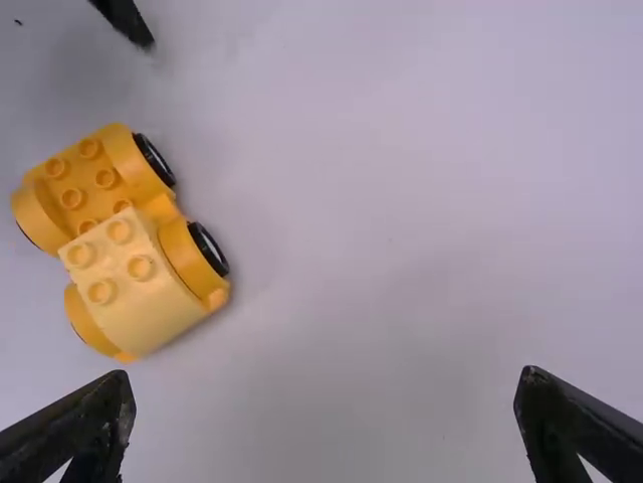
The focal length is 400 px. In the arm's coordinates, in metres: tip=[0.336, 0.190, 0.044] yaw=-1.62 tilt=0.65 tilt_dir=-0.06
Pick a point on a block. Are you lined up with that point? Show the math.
Block: pixel (125, 272)
Spot straight below the gripper: (325, 360)
Offset right in the image ~ -0.073 m
Offset up in the image ~ 0.034 m
Image right, in the arm's axes = (cos(yaw), sin(yaw)) = (cos(-1.62), sin(-1.62)) = (-0.049, -0.999)
Image up, in the arm's axes = (-sin(yaw), cos(yaw)) = (0.999, -0.049)
Move = offset right * image right + offset up * image up = -0.073 * (-0.049, -0.999) + 0.034 * (0.999, -0.049) = (0.038, 0.071) m
New position = tip + move = (0.336, 0.190) + (0.038, 0.071) = (0.374, 0.261) m
Length of the move = sqrt(0.038**2 + 0.071**2) = 0.081 m
Lined up (within 0.02 m)? 0.081 >= 0.02, so no
